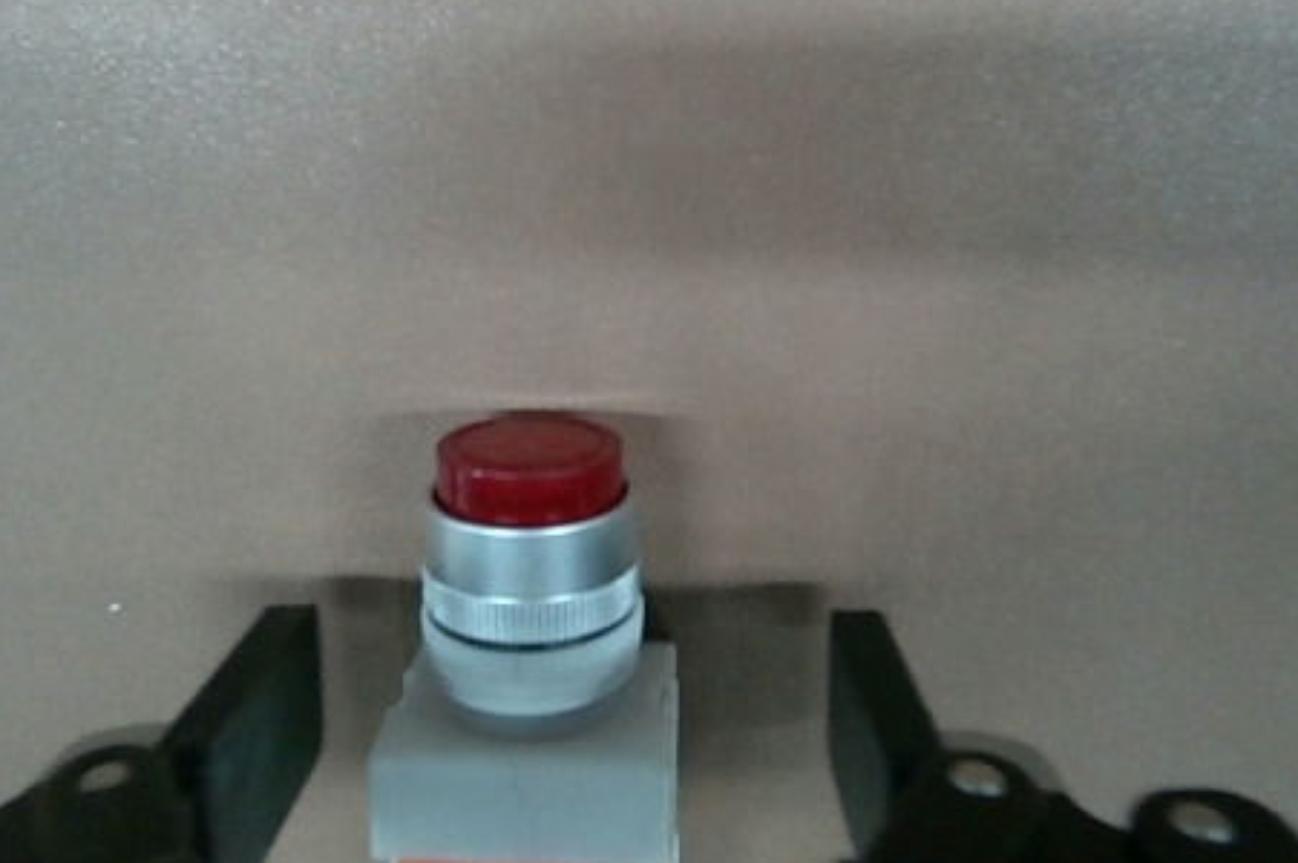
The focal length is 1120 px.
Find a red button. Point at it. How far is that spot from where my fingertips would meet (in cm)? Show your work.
Where the fingertips would meet: pixel (572, 692), depth: about 16.4 cm
Red button: pixel (522, 467), depth: about 13.4 cm
Forward = object depth - fingertip depth = 13.4 - 16.4 = -3.0 cm
Right of the fingertips: about -0.4 cm
Down from the fingertips: about -3.9 cm
Straight-line distance = sqrt(forward^2 + right^2 + down^2) = sqrt((-3.0)^2 + (-0.4)^2 + (-3.9)^2) = 4.9 cm
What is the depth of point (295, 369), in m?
0.153
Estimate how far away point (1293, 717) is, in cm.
16.0
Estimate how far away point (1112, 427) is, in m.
0.153
